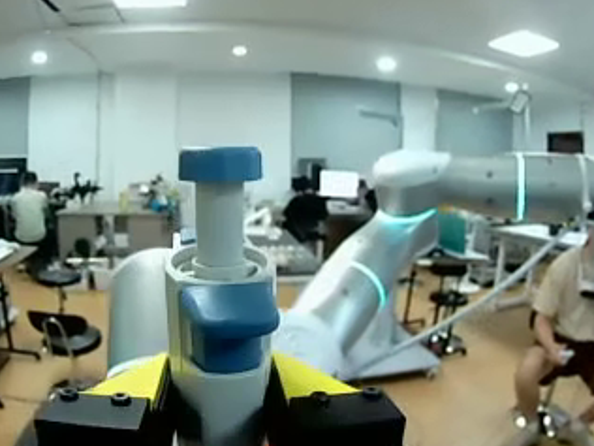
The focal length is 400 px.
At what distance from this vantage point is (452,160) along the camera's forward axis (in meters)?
0.590

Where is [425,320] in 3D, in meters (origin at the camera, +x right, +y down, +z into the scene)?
(1.126, 0.828, 3.245)

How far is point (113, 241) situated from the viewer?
375.7 centimetres

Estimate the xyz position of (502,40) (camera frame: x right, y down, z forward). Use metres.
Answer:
(2.253, -1.824, 3.479)

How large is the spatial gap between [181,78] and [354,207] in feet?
9.160

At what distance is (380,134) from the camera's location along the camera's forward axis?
5.432 meters

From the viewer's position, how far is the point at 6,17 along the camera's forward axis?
250.1 centimetres

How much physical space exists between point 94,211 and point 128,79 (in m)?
1.818

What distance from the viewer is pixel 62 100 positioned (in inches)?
164.06

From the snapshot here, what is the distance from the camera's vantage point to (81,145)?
4.316 m

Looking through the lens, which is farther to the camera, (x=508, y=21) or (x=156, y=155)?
(x=156, y=155)

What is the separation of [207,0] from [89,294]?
2.855 metres

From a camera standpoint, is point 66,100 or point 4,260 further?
point 66,100

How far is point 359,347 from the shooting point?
2526 millimetres

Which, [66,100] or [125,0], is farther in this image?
[66,100]

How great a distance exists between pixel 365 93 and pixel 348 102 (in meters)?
0.297

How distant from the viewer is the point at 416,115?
18.274ft
